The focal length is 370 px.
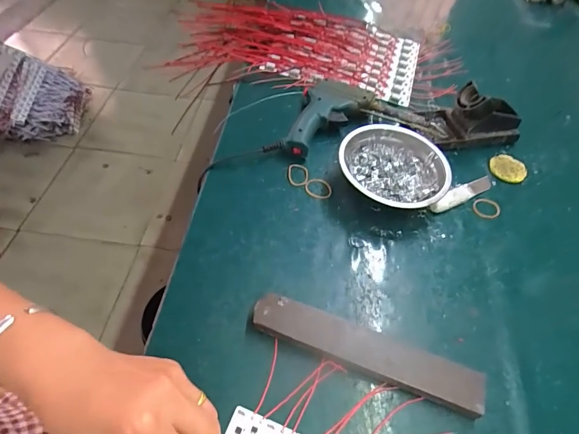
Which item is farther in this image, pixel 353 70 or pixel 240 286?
pixel 353 70

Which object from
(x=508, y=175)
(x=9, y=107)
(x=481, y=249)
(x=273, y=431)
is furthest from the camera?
(x=9, y=107)

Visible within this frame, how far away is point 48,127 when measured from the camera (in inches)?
57.93

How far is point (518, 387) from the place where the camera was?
1.050ft

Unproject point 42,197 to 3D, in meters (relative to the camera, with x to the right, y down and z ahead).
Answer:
(-0.934, -0.074, 1.398)

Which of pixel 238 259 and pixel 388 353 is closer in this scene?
pixel 388 353

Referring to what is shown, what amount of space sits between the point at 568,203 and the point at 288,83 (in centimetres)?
40.9

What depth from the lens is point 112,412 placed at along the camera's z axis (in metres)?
0.22

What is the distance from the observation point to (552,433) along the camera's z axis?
301 mm

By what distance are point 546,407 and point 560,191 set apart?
28.3cm

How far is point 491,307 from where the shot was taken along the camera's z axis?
36.4 centimetres

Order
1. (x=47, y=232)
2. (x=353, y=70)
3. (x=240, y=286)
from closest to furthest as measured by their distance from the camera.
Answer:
(x=240, y=286), (x=353, y=70), (x=47, y=232)

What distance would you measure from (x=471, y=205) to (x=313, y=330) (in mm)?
257

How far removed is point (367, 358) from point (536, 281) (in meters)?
0.22

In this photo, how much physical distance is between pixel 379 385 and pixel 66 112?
166.1 centimetres

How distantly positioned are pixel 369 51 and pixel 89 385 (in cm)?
58.9

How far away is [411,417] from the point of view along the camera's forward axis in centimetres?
30.0

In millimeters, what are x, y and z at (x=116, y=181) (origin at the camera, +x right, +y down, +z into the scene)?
(-689, -140, 1467)

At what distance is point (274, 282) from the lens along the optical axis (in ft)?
1.21

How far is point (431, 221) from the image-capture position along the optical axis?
0.42 metres

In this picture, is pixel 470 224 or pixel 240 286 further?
pixel 470 224

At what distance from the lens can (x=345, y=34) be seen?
2.073 feet

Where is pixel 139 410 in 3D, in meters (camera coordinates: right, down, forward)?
(-0.091, 0.117, 0.222)
